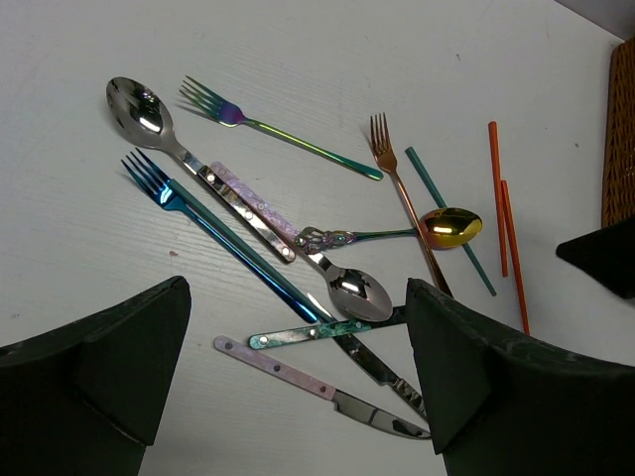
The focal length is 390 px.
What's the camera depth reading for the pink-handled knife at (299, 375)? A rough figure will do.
approximately 34 cm
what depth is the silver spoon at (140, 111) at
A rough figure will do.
approximately 31 cm
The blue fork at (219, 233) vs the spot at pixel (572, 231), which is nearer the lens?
the blue fork at (219, 233)
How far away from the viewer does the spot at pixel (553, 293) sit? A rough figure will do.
approximately 46 cm
